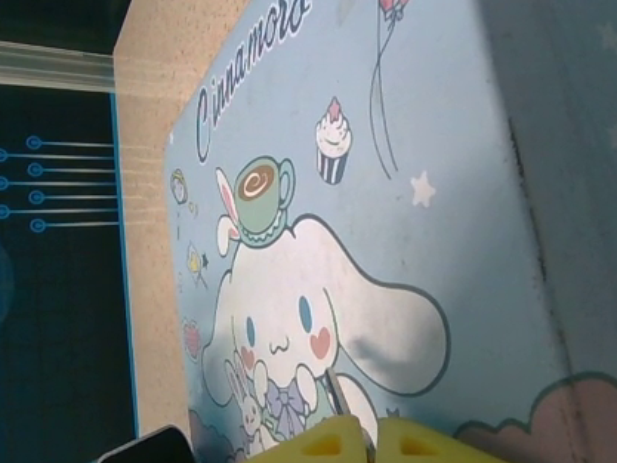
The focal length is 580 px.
Q1. What is the distance between the camera and pixel 518,36? Reply in plain English.
A1. Measured from the camera, pixel 518,36 is 8.2 cm away.

Q2. What is the distance between the camera and pixel 466,441? Reply in plain English.
A2. Measured from the camera, pixel 466,441 is 8.3 cm away.

Q3. What is the distance between the camera and pixel 576,434? Reply in plain English.
A3. Measured from the camera, pixel 576,434 is 6.7 cm away.

Q4. What is the distance between the camera and pixel 471,244? Reply in plain English.
A4. Measured from the camera, pixel 471,244 is 8.1 cm away.

